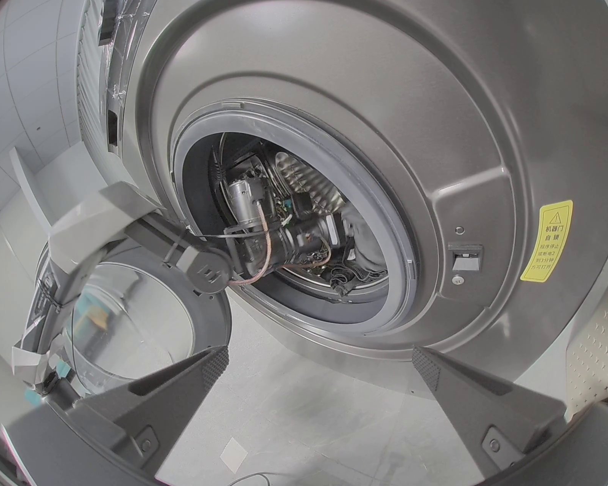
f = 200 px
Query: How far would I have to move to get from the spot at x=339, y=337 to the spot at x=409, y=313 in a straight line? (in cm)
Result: 18.1
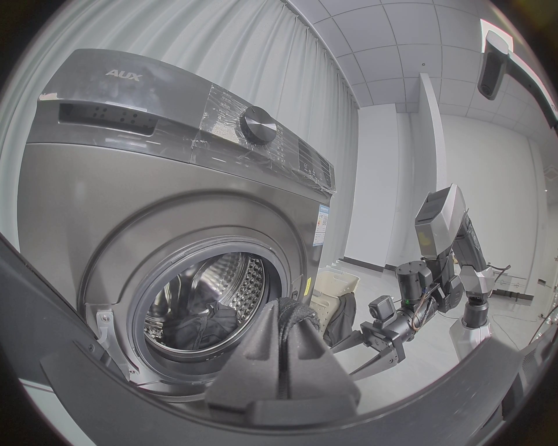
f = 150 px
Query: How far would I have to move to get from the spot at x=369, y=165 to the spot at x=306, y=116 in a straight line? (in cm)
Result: 173.0
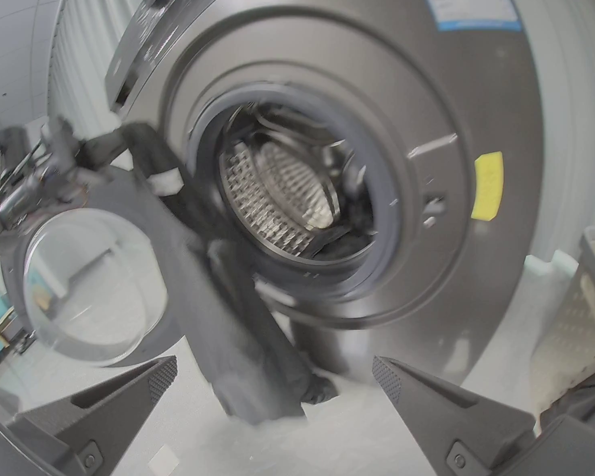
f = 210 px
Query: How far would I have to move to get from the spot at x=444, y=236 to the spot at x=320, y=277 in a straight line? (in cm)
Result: 22.3
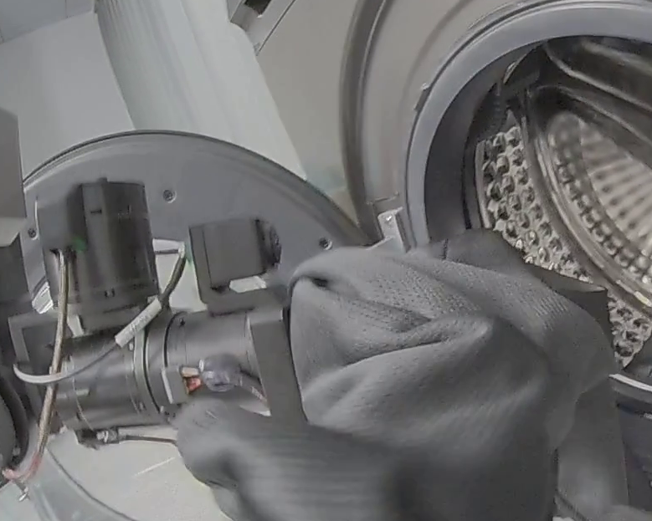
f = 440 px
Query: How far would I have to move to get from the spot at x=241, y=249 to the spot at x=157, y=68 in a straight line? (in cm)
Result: 296.0
